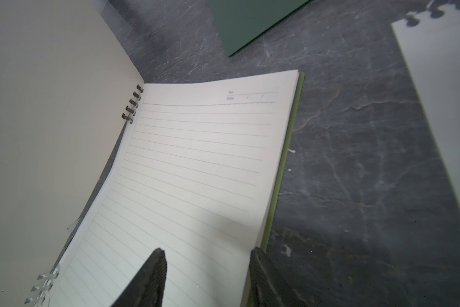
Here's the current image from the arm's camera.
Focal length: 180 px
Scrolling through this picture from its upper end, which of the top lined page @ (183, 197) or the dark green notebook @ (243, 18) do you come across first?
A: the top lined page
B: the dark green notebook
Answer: B
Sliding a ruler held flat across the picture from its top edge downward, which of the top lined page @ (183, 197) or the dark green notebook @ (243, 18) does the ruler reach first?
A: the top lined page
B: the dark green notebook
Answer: B
